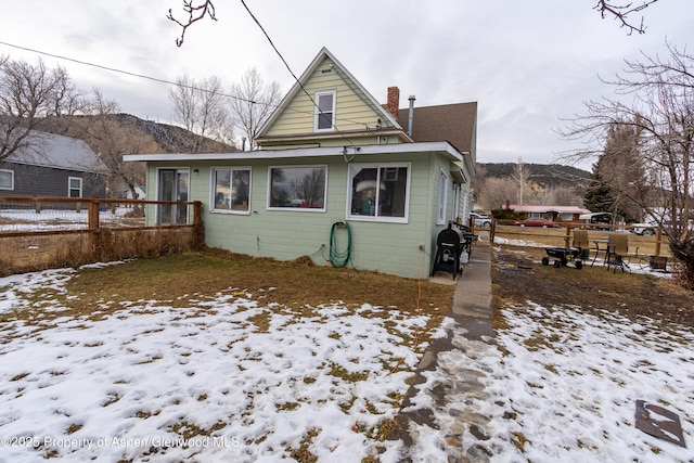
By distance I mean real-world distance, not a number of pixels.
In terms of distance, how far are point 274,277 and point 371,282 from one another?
193cm

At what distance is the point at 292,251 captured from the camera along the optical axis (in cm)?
796

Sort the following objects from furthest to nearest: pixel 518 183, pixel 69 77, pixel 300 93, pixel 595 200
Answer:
pixel 518 183
pixel 595 200
pixel 69 77
pixel 300 93

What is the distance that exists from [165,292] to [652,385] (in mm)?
6069

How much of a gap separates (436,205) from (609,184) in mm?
3755

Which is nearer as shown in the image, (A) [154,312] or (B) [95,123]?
(A) [154,312]

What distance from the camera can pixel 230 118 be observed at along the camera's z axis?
90.5 ft

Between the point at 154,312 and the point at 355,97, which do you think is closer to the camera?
the point at 154,312

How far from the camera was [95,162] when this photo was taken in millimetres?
22797

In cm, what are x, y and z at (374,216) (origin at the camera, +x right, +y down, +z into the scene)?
(61, -34, 703)

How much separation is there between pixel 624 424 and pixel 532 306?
3069mm

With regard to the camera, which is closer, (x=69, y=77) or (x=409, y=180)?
(x=409, y=180)

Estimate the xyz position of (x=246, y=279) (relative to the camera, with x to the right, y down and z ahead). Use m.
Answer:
(-1.93, 0.92, 6.11)

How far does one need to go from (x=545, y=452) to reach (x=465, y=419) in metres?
0.49

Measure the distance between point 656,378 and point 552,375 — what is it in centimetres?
101

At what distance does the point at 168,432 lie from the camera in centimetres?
199

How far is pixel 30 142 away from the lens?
59.6ft

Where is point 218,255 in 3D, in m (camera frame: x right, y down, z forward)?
(-3.48, 0.65, 8.57)

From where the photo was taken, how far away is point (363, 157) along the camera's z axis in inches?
272

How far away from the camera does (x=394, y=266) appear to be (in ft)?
22.7

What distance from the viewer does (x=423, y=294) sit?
5.58m

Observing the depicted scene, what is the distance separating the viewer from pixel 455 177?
984 cm

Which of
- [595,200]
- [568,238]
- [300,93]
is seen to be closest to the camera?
[568,238]
